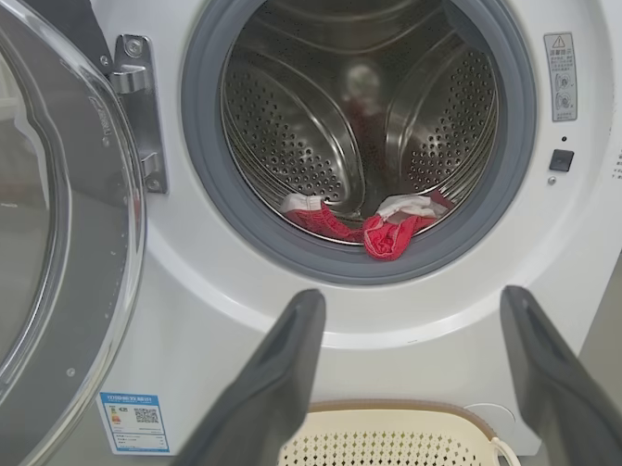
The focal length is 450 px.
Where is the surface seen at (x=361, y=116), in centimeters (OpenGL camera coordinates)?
(9.1, 20.5, -81.5)

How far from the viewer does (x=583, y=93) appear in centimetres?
41.1

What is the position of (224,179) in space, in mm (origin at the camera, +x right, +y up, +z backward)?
(-84, 52, -493)

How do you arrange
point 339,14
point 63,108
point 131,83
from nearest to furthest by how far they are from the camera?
point 63,108 → point 131,83 → point 339,14

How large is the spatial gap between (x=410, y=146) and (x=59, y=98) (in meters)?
0.597

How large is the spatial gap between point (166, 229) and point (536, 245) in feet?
1.342

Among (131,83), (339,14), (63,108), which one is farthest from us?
(339,14)

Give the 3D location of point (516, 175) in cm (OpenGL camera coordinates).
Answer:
(21.7, 6.1, -45.1)

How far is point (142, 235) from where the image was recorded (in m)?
0.330

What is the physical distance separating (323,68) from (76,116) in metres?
0.551

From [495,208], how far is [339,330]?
0.238 m

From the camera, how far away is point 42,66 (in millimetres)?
297

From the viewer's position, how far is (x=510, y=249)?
0.491 metres

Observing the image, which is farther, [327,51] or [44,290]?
[327,51]

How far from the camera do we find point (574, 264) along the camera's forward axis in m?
0.470

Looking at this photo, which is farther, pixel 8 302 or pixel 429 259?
pixel 429 259

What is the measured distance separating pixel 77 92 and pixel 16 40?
38mm

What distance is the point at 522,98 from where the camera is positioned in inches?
16.48

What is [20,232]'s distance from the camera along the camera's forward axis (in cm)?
36.0

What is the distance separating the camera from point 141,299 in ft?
1.769

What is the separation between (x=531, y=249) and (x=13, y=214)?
0.474m

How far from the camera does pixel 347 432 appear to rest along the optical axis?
23.09 inches

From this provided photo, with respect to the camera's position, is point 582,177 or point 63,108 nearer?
point 63,108
